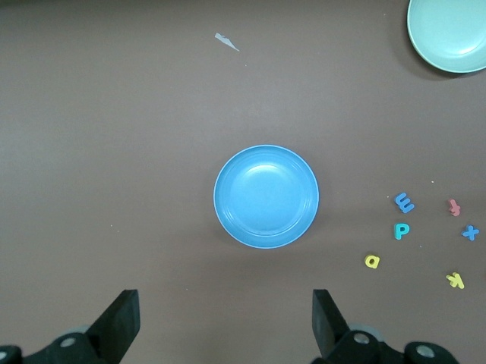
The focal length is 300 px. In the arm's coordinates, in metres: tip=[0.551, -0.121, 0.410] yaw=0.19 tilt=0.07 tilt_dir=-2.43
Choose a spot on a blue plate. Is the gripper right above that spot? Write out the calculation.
Blue plate: pixel (266, 187)
Going straight down, the gripper lands at: (252, 191)
Error right in the image ≈ 0.026 m
Error up in the image ≈ 0.006 m
Image right, in the arm's axes = (cos(yaw), sin(yaw)) = (cos(0.19), sin(0.19)) = (0.982, 0.189)
Image up, in the arm's axes = (-sin(yaw), cos(yaw)) = (-0.189, 0.982)
Move = error right × image right + error up × image up = 0.026 × (0.982, 0.189) + 0.006 × (-0.189, 0.982) = (0.024, 0.011) m
New position = tip + move = (0.551, -0.121) + (0.024, 0.011) = (0.575, -0.110) m
Distance to move = √(0.024² + 0.011²) = 0.026 m
Lined up (within 0.02 m)? 0.026 ≥ 0.02, so no
